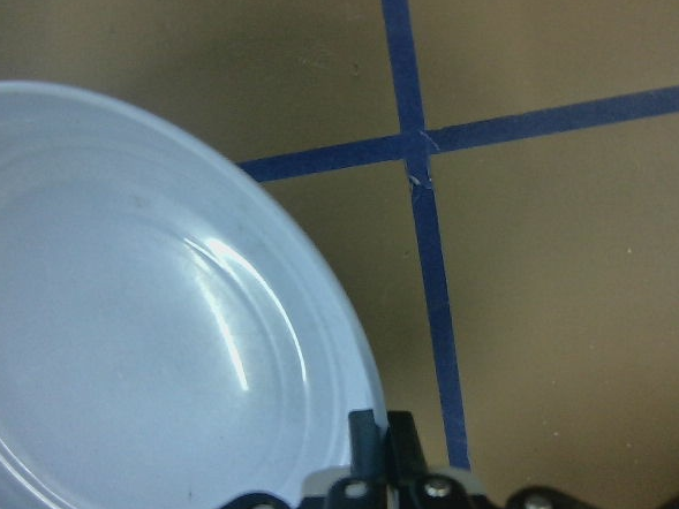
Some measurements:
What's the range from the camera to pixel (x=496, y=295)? 0.232 m
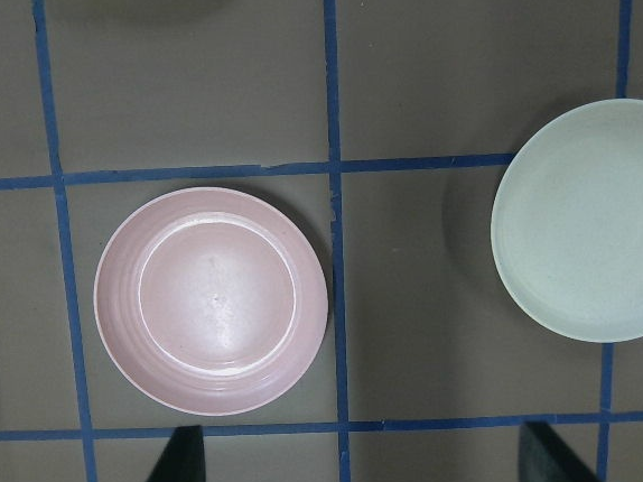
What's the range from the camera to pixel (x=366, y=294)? 0.474 m
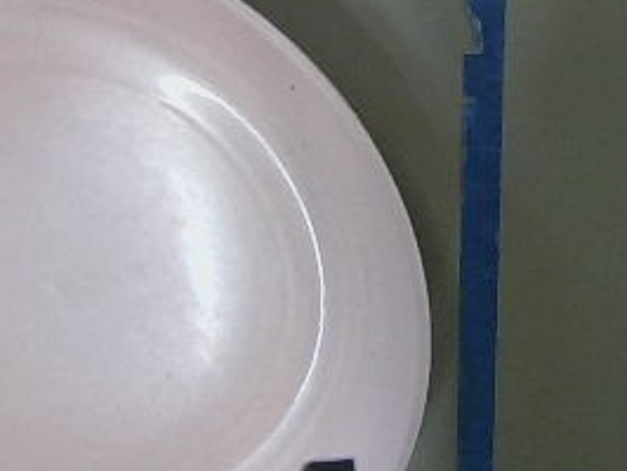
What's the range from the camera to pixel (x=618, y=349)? 0.284 m
